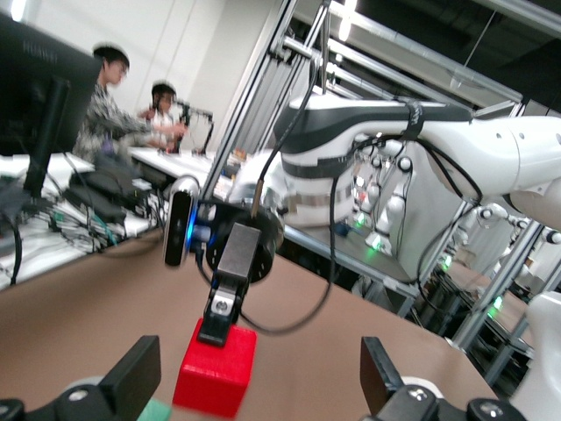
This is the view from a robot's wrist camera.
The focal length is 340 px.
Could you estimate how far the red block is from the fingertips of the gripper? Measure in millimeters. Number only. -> 44
